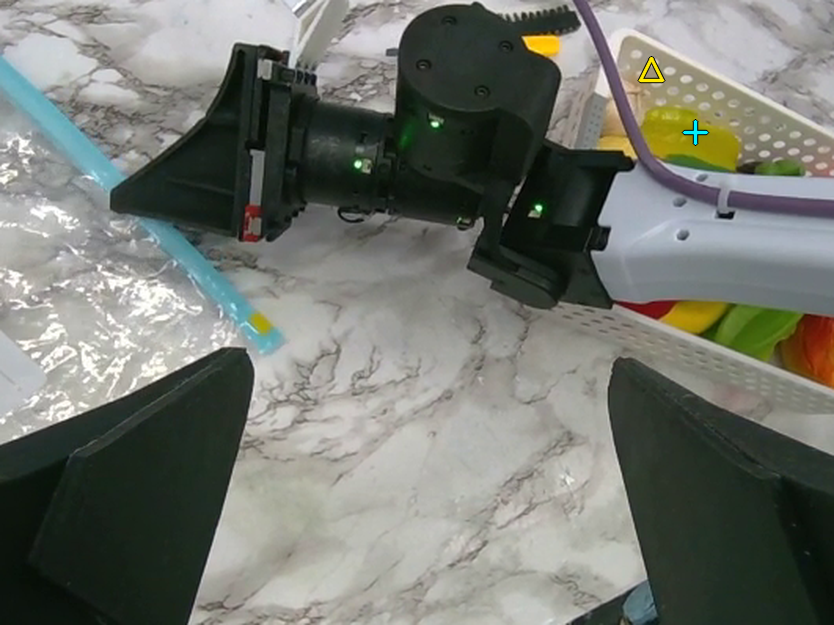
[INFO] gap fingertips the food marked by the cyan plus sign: 410 millimeters.
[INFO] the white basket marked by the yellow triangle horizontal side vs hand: Right.
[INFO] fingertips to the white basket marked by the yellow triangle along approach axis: 342 millimeters.
